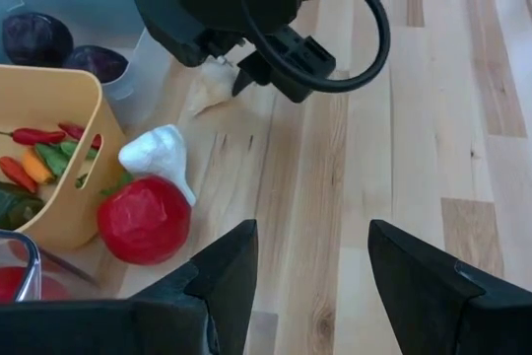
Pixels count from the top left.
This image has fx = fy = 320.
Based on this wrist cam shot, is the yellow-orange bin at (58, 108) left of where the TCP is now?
Yep

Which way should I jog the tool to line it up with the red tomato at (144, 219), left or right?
Left

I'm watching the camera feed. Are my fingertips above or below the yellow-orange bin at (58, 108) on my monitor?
Below

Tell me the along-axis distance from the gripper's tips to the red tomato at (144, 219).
Roughly 4.1 inches

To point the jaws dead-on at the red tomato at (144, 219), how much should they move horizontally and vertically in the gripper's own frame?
Left by 4.3 inches, down by 1.8 inches

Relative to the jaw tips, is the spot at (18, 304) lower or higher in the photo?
Lower

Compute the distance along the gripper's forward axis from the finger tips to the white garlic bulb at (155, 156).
Roughly 6.1 inches

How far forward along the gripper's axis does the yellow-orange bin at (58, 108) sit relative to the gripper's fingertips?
Roughly 8.2 inches

